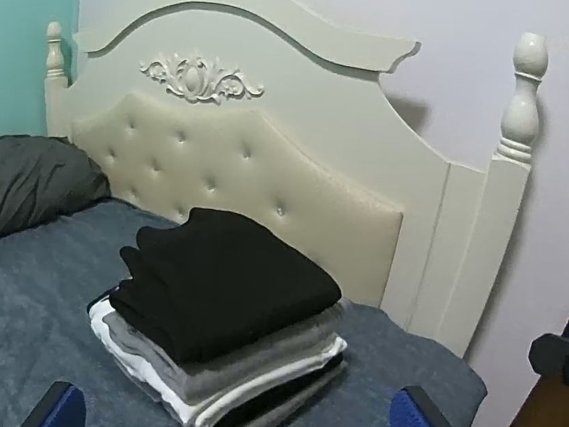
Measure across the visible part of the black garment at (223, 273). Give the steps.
Physical size ≈ 23.0 cm
Edges: (123, 317), (288, 245)
Size in pixels = √((288 − 123)² + (317 − 245)²) = 180 px
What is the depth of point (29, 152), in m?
1.093
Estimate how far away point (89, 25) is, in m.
1.220
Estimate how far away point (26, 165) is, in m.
1.060
